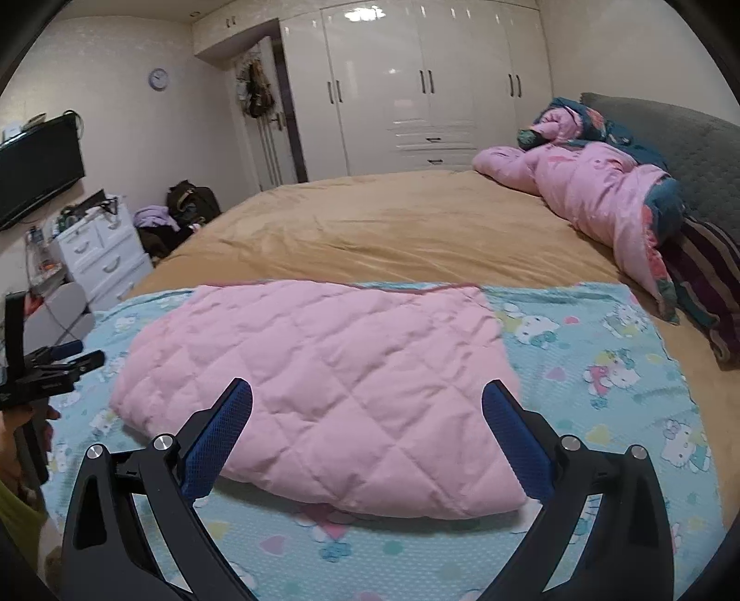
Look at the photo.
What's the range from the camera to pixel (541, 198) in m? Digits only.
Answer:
0.99
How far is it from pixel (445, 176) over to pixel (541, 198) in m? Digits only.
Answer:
0.55
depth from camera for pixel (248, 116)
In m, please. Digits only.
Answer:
2.55
